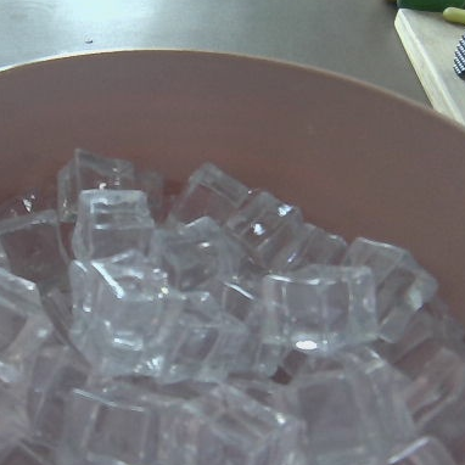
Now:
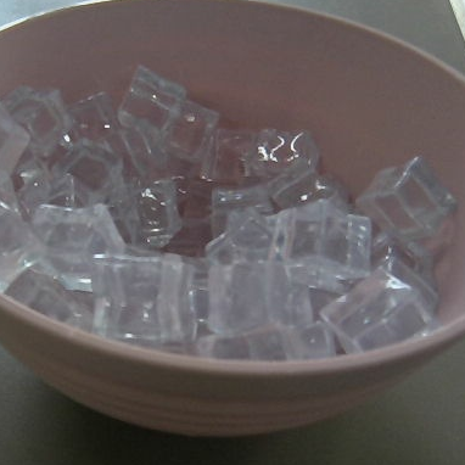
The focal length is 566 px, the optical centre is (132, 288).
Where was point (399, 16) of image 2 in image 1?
[357, 68]
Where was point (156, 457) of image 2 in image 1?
out of view
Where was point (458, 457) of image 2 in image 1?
out of view
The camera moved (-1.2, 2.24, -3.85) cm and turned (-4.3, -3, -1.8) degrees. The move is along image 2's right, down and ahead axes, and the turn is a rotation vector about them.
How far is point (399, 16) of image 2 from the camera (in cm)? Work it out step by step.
Same point in image 1: (357, 68)
Lens distortion: small
With the camera's turn undone = (357, 68) rotated by (4.3, 3, 1.8) degrees = (408, 20)
Parallax in x = 408 - 399 = 9 px, too small to triangulate
Depth by eye ≈ 48.7 cm
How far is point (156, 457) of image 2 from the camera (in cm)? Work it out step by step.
Same point in image 1: out of view, so can't triangulate
Depth by eye ≈ 20.6 cm
